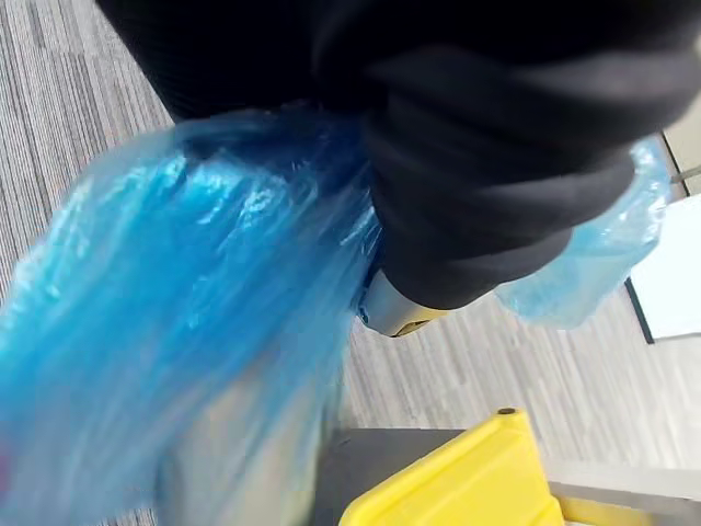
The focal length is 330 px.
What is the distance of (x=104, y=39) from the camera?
67.1cm

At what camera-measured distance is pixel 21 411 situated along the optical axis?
96mm

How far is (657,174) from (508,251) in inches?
1.46

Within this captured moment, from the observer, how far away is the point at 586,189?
0.172ft

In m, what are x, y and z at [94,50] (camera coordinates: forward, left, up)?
(0.654, 0.528, 0.441)

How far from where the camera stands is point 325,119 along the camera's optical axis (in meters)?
0.074

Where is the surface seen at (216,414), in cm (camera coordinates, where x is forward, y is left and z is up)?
(10.9, 4.7, -4.7)

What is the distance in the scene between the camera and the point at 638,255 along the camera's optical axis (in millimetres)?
80

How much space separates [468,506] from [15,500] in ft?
1.166

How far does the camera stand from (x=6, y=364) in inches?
3.57

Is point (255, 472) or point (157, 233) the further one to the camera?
point (255, 472)

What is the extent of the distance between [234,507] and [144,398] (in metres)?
0.094

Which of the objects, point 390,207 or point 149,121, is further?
point 149,121

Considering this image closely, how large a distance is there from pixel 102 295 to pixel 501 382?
4.166ft

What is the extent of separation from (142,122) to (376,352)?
0.734 m

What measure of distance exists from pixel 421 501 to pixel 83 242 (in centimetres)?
34.9

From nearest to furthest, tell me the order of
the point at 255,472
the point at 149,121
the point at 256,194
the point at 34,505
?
the point at 256,194
the point at 34,505
the point at 255,472
the point at 149,121

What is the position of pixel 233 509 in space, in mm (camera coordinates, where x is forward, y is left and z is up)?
(158, 60, -113)

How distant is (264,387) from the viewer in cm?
11.0

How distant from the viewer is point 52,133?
1.898 ft

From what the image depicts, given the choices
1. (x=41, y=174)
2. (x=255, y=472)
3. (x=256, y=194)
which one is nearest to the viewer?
(x=256, y=194)

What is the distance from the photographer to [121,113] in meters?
0.654

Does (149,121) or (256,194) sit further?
(149,121)
